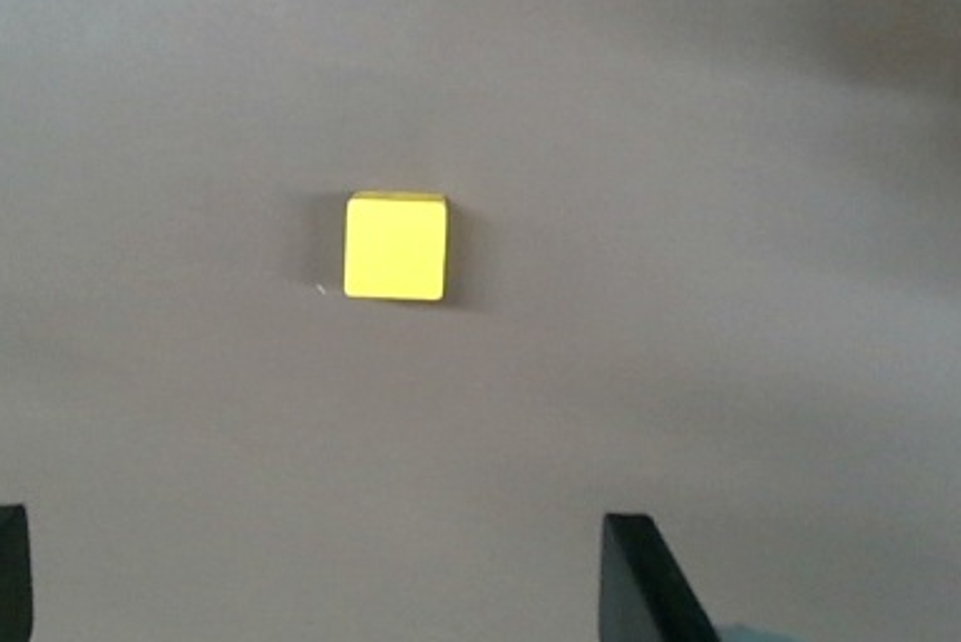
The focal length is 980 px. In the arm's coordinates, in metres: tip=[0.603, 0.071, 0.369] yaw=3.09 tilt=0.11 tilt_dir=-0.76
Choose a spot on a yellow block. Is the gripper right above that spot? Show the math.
Yellow block: at (396, 240)
Spot straight below the gripper: (416, 272)
Offset right in the picture ≈ -0.010 m
Offset up in the picture ≈ 0.017 m
Picture right, in the arm's axes = (cos(yaw), sin(yaw)) = (cos(3.09), sin(3.09)) = (-0.999, 0.052)
Picture up, in the arm's axes = (-sin(yaw), cos(yaw)) = (-0.052, -0.999)
Move = offset right * picture right + offset up * picture up = -0.010 * (-0.999, 0.052) + 0.017 * (-0.052, -0.999) = (0.009, -0.018) m
Goal = tip + move = (0.603, 0.071) + (0.009, -0.018) = (0.612, 0.053) m
Distance to move = sqrt(0.009^2 + (-0.018)^2) = 0.02012 m
Lined up (within 0.02 m)? 0.02012 >= 0.02, so no
